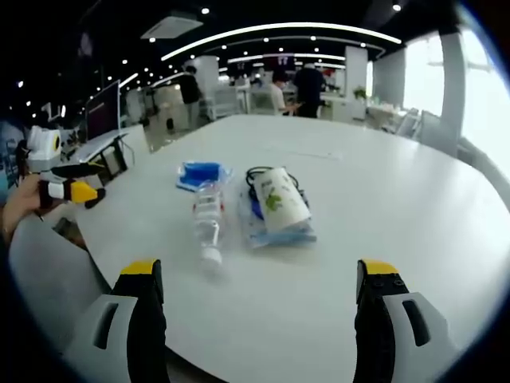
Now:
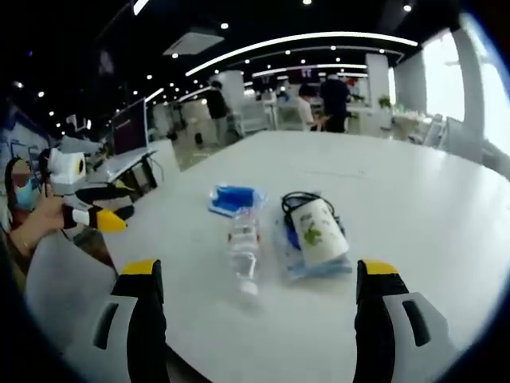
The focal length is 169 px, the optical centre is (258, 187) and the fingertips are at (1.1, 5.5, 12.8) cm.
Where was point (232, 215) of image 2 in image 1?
[197, 189]
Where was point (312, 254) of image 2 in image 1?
[273, 219]
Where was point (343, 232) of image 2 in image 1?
[307, 204]
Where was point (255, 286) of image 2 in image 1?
[218, 253]
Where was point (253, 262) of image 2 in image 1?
[217, 229]
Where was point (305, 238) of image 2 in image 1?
[266, 205]
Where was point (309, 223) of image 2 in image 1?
[269, 188]
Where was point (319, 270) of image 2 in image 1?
[282, 238]
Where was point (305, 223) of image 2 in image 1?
[266, 189]
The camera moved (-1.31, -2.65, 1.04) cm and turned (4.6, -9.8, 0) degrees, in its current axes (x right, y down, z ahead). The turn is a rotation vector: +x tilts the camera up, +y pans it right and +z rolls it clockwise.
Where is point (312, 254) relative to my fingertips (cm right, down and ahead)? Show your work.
Same point in image 1: (273, 219)
Lens distortion: too large to triangulate
Estimated depth ~ 19.5 cm
Right of the camera ~ 6.9 cm
Down from the camera ~ 8.4 cm
From the fingertips = (right, down, depth) - fingertips = (6.9, 8.4, 19.5) - (1.1, 5.5, 12.8) = (5.8, 2.9, 6.7) cm
Between the fingers? no
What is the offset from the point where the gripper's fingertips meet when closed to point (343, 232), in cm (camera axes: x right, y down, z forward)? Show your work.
Same point in image 1: (307, 204)
Lens distortion: too large to triangulate
Estimated depth ~ 27.8 cm
Right of the camera ~ 15.8 cm
Down from the camera ~ 8.3 cm
From the fingertips = (right, down, depth) - fingertips = (15.8, 8.3, 27.8) - (1.1, 5.5, 12.8) = (14.7, 2.8, 15.0) cm
Between the fingers? no
